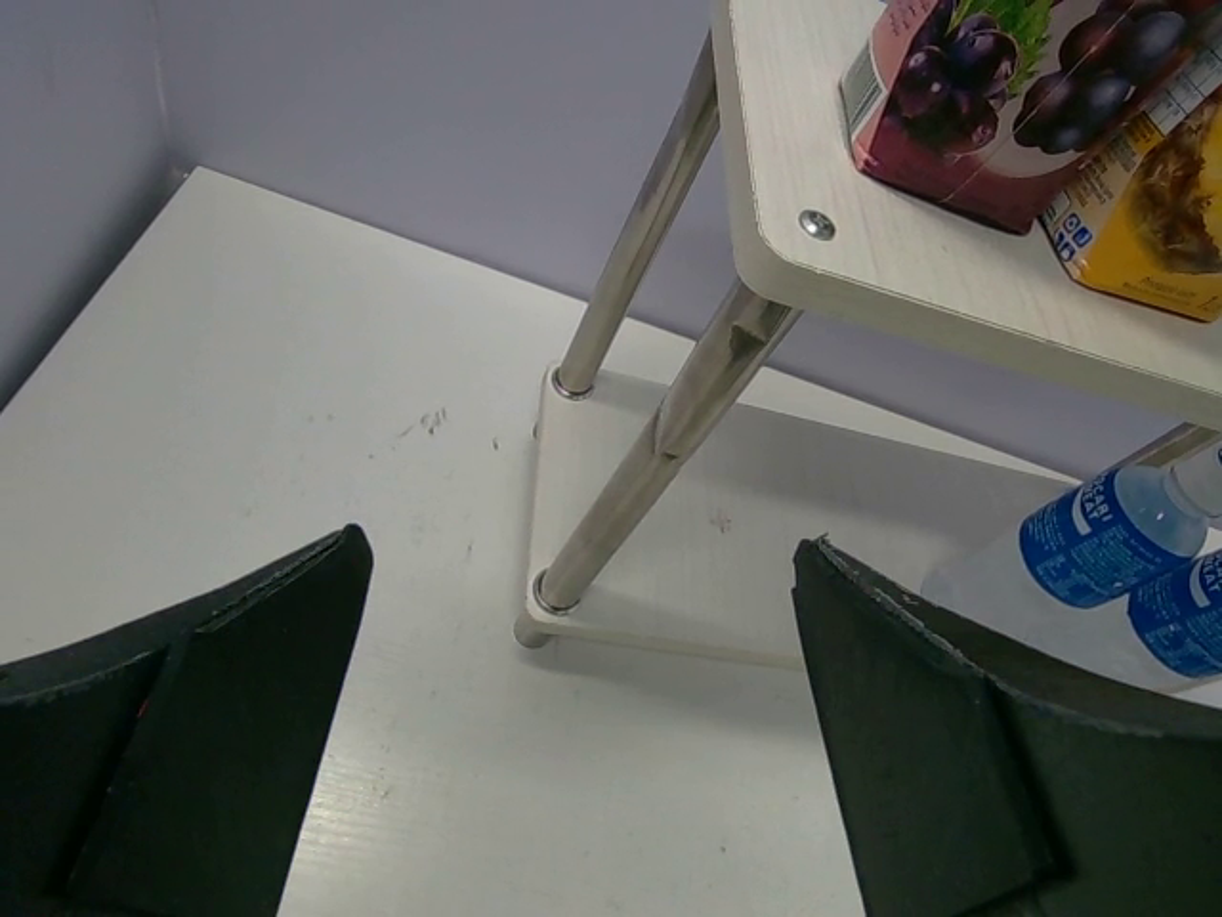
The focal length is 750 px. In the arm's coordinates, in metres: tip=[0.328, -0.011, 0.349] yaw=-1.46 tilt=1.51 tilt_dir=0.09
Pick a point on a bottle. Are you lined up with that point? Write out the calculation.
Bottle: at (1121, 530)
Going straight down, the gripper lands at: (394, 828)
Gap right in the picture: about 0.335 m
Gap up in the picture: about 0.135 m
Picture right, in the arm's axes = (cos(yaw), sin(yaw)) = (cos(-1.46), sin(-1.46)) = (0.111, -0.994)
Picture up, in the arm's axes = (-sin(yaw), cos(yaw)) = (0.994, 0.111)
Move = gap right * picture right + gap up * picture up = 0.335 * (0.111, -0.994) + 0.135 * (0.994, 0.111) = (0.171, -0.318) m
Target = tip + move = (0.328, -0.011) + (0.171, -0.318) = (0.499, -0.329) m
Distance to move = sqrt(0.171^2 + (-0.318)^2) = 0.361 m
Lined up (within 0.02 m)? 0.361 >= 0.02, so no
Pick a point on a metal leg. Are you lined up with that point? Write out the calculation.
Metal leg: at (694, 128)
Going straight down, the gripper lands at: (394, 828)
Gap right in the picture: about 0.063 m
Gap up in the picture: about 0.269 m
Picture right, in the arm's axes = (cos(yaw), sin(yaw)) = (cos(-1.46), sin(-1.46)) = (0.111, -0.994)
Picture up, in the arm's axes = (-sin(yaw), cos(yaw)) = (0.994, 0.111)
Move = gap right * picture right + gap up * picture up = 0.063 * (0.111, -0.994) + 0.269 * (0.994, 0.111) = (0.274, -0.033) m
Target = tip + move = (0.328, -0.011) + (0.274, -0.033) = (0.602, -0.044) m
Distance to move = sqrt(0.274^2 + (-0.033)^2) = 0.276 m
Lined up (within 0.02 m)? 0.276 >= 0.02, so no
